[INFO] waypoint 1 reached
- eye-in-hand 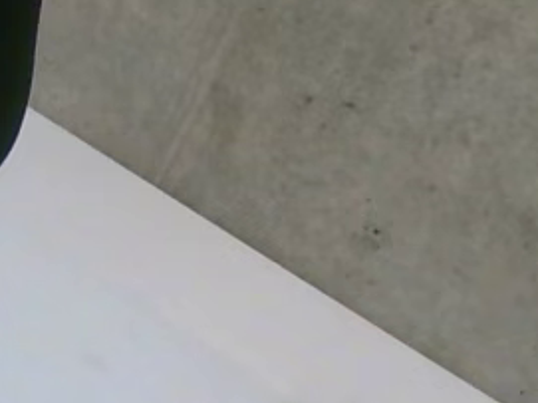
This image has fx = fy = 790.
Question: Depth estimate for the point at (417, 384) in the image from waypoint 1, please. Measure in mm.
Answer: 681

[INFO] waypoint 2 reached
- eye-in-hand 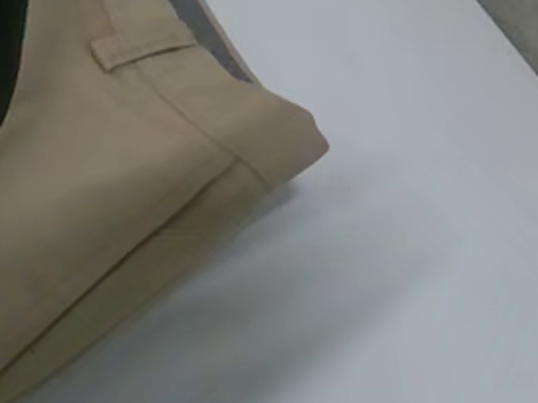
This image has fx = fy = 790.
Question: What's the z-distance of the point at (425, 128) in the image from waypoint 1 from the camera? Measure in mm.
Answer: 685

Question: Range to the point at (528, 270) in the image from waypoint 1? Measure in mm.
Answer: 681

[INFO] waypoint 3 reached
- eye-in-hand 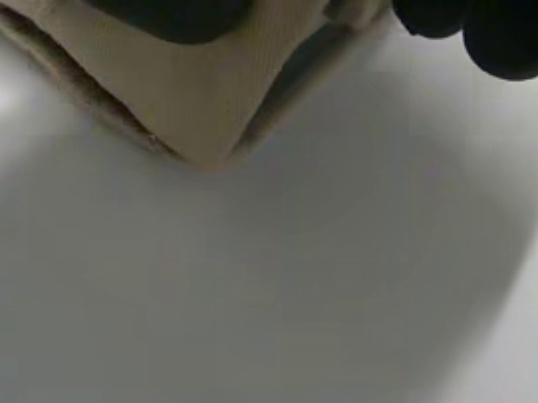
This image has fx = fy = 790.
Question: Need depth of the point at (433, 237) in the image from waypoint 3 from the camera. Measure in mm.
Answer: 165

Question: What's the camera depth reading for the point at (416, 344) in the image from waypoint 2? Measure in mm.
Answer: 366

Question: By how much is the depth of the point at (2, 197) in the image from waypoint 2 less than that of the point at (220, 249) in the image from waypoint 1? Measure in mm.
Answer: 477

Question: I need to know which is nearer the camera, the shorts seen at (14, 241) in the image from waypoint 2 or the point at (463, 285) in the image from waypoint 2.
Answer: shorts seen at (14, 241) in the image from waypoint 2

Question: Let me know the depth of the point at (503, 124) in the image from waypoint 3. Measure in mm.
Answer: 201

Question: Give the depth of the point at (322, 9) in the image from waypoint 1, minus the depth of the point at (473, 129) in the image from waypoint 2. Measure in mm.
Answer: 170

